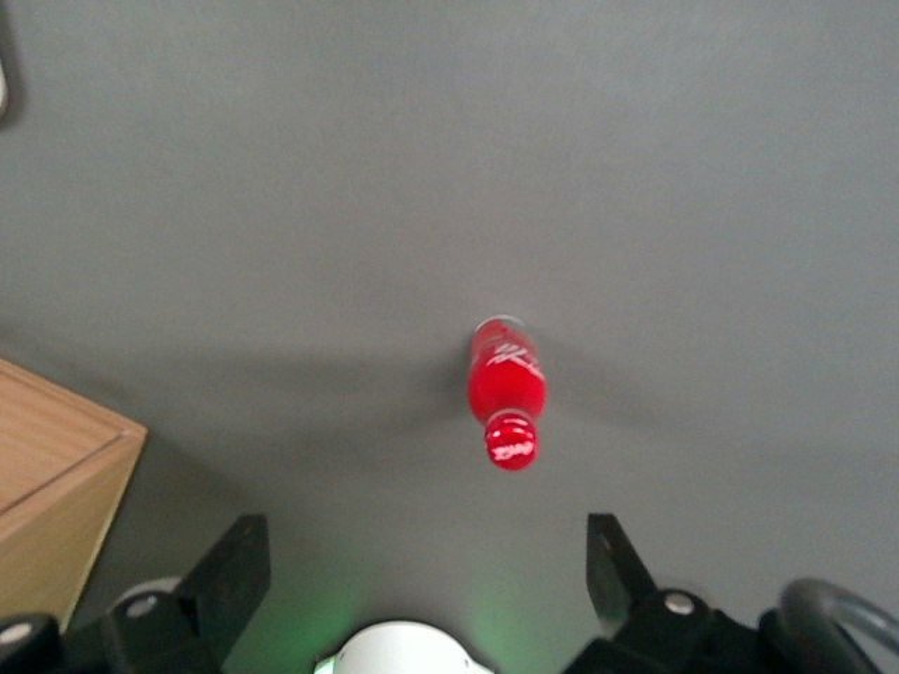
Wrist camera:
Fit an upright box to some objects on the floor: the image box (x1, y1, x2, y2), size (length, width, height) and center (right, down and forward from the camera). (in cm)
red soda bottle: [468, 316, 546, 470], [4.4, 3.3, 20.2], [3.5, 2.2, 35.6] cm

